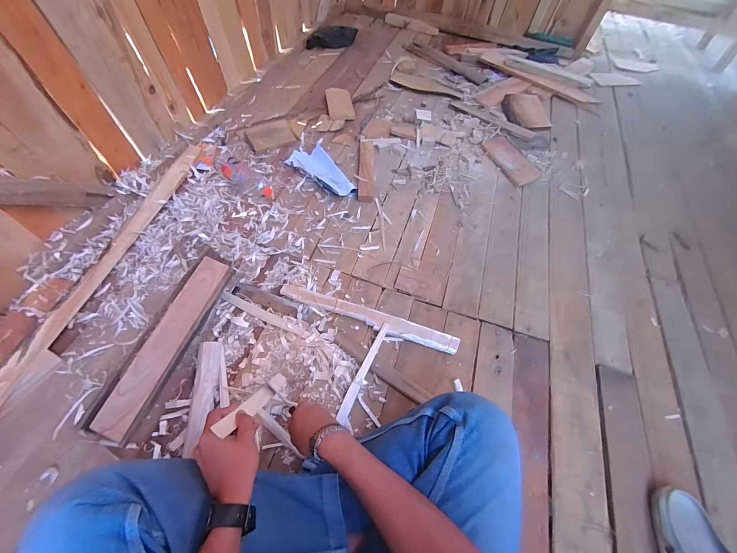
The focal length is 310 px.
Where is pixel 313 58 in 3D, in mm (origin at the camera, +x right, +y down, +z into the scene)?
(-258, -1028, 1464)

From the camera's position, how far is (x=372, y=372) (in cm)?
69.5

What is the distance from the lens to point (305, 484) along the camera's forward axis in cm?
48.1

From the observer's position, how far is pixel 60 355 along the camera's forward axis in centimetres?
63.6

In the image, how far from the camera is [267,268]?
0.814 m

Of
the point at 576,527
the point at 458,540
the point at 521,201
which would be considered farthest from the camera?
the point at 521,201

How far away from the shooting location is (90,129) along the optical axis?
775 mm

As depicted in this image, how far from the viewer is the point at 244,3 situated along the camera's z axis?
112.3 centimetres

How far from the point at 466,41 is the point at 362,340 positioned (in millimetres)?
1764

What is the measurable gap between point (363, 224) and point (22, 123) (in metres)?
0.781

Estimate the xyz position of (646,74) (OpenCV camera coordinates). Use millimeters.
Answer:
(1467, -1067, 1643)

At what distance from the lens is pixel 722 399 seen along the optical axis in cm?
73.5

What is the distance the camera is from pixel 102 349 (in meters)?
0.659

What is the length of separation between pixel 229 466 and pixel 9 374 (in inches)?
20.38

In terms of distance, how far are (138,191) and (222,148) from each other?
296 mm

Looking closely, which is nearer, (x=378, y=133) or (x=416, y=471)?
(x=416, y=471)

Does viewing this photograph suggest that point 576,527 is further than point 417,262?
No

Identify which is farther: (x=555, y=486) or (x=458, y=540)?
(x=555, y=486)

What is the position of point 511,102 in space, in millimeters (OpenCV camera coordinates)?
(600, -729, 1301)

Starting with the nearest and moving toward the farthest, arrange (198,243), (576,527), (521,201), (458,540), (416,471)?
1. (458,540)
2. (416,471)
3. (576,527)
4. (198,243)
5. (521,201)

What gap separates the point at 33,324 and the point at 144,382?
0.270 metres

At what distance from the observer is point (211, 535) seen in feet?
1.167

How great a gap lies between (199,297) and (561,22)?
213.7 centimetres
